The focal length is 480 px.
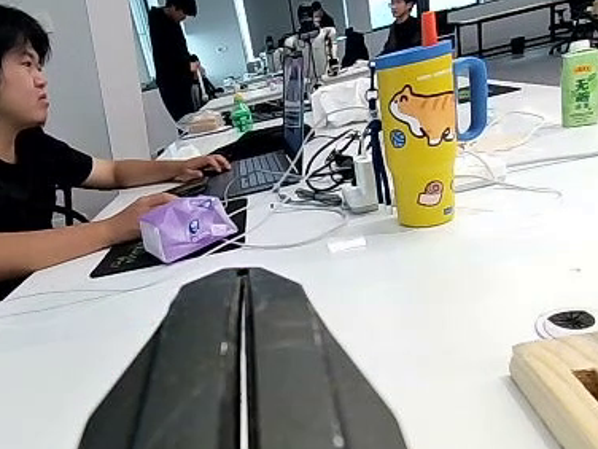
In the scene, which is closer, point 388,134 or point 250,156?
point 388,134

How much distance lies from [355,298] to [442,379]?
0.15m

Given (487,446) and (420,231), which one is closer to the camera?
(487,446)

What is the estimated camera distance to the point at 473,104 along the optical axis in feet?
2.10

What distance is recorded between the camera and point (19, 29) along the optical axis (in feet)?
2.98

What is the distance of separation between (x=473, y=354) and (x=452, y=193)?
0.29m

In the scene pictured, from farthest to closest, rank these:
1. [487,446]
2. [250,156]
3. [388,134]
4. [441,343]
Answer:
1. [250,156]
2. [388,134]
3. [441,343]
4. [487,446]

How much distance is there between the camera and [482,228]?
1.937 ft

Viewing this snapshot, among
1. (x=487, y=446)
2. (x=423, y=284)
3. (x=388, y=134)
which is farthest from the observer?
(x=388, y=134)

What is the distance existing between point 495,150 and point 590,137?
13.5 cm

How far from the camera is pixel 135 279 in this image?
2.100 feet

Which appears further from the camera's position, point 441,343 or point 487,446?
point 441,343

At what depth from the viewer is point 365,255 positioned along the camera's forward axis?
1.903 feet

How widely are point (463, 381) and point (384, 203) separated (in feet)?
1.15

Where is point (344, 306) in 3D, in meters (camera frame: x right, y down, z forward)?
(0.043, 0.080, 0.472)

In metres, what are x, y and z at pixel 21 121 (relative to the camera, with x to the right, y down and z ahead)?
(-0.575, -0.214, 0.946)

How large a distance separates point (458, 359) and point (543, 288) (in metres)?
0.12

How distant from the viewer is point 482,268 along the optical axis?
500 millimetres

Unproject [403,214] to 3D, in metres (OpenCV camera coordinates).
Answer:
(0.132, -0.012, 0.642)

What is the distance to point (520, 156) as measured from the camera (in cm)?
81.8

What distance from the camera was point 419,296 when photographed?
470mm

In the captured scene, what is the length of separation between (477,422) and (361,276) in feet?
0.78

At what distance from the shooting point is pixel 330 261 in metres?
0.58
